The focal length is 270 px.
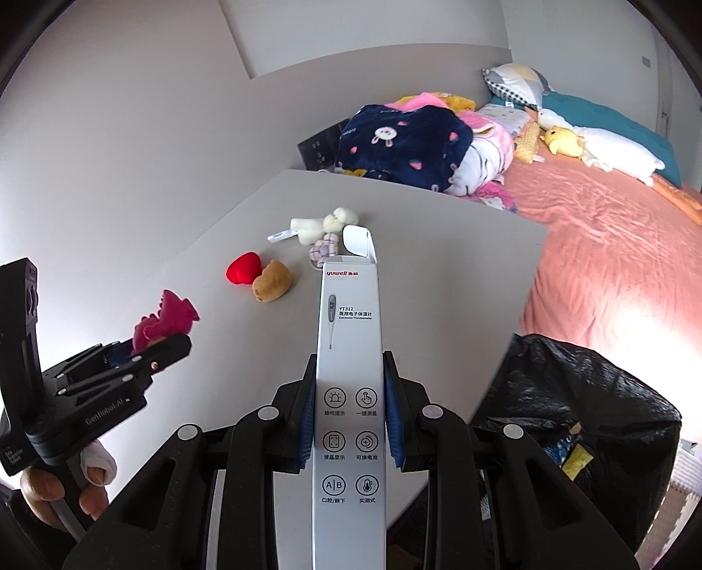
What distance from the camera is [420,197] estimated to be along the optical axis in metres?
0.331

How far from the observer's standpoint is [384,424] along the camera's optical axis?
0.090 m

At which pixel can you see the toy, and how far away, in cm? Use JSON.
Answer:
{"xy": [164, 318], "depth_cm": 16.1}

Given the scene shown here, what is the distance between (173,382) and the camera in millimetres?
242

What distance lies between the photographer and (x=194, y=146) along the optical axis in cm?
34.9

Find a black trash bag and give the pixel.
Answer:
(584, 407)

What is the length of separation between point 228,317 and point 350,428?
9.42 inches

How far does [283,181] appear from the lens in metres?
0.478

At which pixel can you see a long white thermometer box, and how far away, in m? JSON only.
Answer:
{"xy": [348, 350], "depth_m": 0.105}

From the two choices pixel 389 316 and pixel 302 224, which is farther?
pixel 302 224

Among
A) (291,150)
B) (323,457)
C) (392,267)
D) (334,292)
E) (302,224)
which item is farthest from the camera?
(291,150)

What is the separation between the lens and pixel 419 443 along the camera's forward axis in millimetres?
66

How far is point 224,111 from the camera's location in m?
0.355

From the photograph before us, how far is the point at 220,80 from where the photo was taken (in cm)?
31.5

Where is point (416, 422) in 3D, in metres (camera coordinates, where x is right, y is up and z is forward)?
(0.020, -0.039, 0.074)

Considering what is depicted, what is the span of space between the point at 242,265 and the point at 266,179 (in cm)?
28.2

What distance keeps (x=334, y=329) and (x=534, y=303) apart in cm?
74.2

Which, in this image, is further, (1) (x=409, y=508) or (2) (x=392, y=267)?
(2) (x=392, y=267)

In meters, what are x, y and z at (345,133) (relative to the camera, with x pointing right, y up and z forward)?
(-0.013, 0.358, 0.521)

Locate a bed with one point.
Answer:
(614, 245)

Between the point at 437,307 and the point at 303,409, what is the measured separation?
0.568ft
